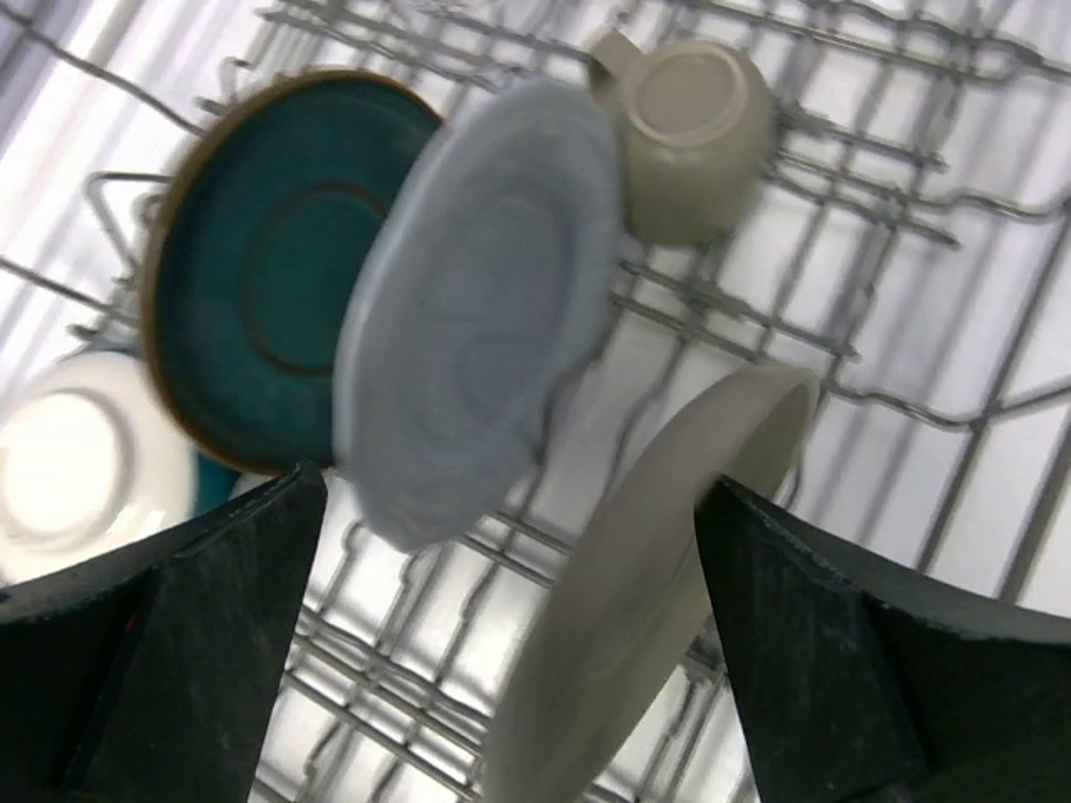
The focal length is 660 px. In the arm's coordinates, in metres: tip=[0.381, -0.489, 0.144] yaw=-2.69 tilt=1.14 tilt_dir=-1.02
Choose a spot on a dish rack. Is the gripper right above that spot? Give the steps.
Dish rack: pixel (897, 260)
Going straight down, the gripper lands at: (578, 523)
Offset right in the picture ≈ 0.128 m
Offset up in the picture ≈ 0.102 m
Picture right, in the arm's axes = (cos(yaw), sin(yaw)) = (cos(-2.69), sin(-2.69)) = (-0.900, -0.436)
Picture up, in the arm's axes = (-sin(yaw), cos(yaw)) = (0.436, -0.900)
Move = offset right × picture right + offset up × picture up = 0.128 × (-0.900, -0.436) + 0.102 × (0.436, -0.900) = (-0.071, -0.148) m
New position = tip + move = (0.381, -0.489) + (-0.071, -0.148) = (0.310, -0.637) m
Distance to move = √((-0.071)² + (-0.148)²) = 0.164 m
Lined up (within 0.02 m)? 0.164 ≥ 0.02, so no
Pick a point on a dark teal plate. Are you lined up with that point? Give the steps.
Dark teal plate: pixel (276, 204)
Going straight down, the gripper lands at: (578, 523)
Offset right in the picture ≈ -0.079 m
Offset up in the picture ≈ 0.089 m
Picture right, in the arm's axes = (cos(yaw), sin(yaw)) = (cos(-2.69), sin(-2.69)) = (-0.900, -0.436)
Picture up, in the arm's axes = (-sin(yaw), cos(yaw)) = (0.436, -0.900)
Move = offset right × picture right + offset up × picture up = -0.079 × (-0.900, -0.436) + 0.089 × (0.436, -0.900) = (0.110, -0.046) m
New position = tip + move = (0.381, -0.489) + (0.110, -0.046) = (0.491, -0.535) m
Distance to move = √(0.110² + (-0.046)²) = 0.119 m
Lined up (within 0.02 m)? 0.119 ≥ 0.02, so no
